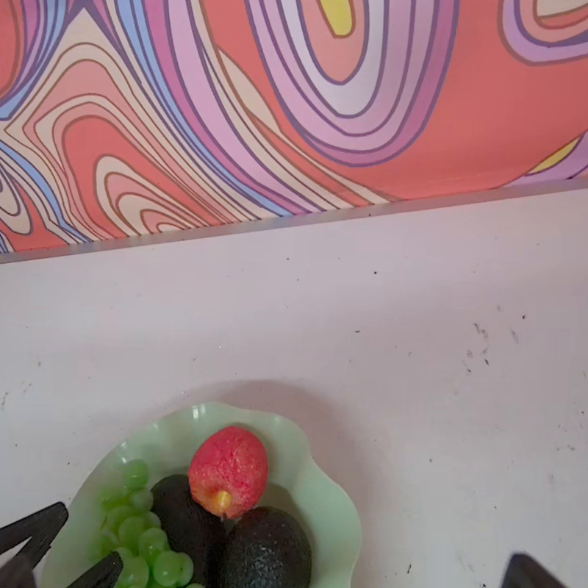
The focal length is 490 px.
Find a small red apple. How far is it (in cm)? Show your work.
Pixel: (227, 475)
Opposite edges: (197, 450), (262, 493)
Size in pixels = √((262 - 197)² + (493 - 450)²) = 78 px
Physical size ≈ 5.4 cm
Depth = focal length × physical size / size in pixels = 490 × 5.4 / 78 = 33.9 cm
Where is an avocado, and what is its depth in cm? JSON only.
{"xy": [267, 564], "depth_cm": 31.6}
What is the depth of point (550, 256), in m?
0.46
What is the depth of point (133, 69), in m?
0.52
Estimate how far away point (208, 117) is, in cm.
54.7
